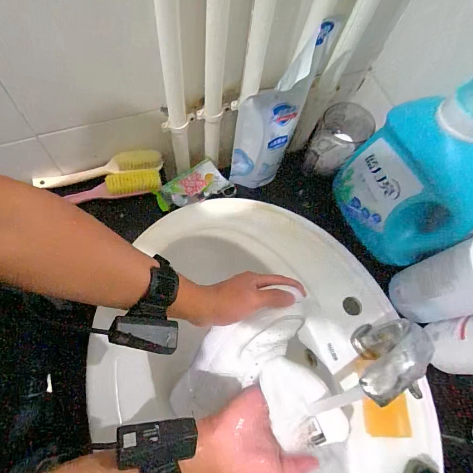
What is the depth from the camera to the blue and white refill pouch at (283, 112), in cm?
44.4
